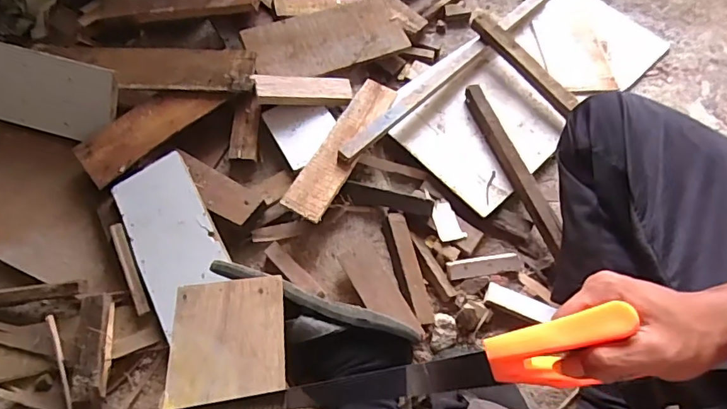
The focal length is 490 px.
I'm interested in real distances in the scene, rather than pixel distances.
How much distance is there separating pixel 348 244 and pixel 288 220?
0.328ft

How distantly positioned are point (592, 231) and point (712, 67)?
23.46 inches

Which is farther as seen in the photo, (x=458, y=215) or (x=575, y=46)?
(x=575, y=46)

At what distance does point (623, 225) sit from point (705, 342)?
25.2cm

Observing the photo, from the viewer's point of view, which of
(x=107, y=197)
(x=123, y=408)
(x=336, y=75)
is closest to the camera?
(x=123, y=408)

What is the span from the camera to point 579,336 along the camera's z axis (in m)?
0.332

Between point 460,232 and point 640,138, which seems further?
point 460,232

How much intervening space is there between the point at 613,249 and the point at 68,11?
1062 mm

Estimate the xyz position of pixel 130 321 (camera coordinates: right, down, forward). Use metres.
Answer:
(-0.333, 0.166, 0.696)

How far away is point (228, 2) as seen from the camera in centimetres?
91.1

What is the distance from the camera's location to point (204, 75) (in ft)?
2.710

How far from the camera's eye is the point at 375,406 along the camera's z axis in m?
0.568

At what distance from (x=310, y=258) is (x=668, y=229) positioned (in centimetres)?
45.3

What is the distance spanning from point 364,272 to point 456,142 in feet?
0.948

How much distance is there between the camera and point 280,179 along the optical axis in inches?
30.43

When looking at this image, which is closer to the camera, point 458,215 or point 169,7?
point 458,215

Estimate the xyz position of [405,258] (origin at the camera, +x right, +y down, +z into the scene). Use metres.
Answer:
(0.061, 0.079, 0.730)

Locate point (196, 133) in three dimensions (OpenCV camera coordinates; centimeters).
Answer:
(-27.7, -11.7, 80.6)

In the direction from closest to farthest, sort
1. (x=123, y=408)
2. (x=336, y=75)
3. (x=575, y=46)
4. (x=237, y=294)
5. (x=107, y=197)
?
1. (x=237, y=294)
2. (x=123, y=408)
3. (x=107, y=197)
4. (x=336, y=75)
5. (x=575, y=46)

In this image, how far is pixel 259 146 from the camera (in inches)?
32.22

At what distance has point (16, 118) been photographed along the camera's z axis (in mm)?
856

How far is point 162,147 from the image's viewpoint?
30.77 inches

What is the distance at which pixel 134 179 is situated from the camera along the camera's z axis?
0.758 m
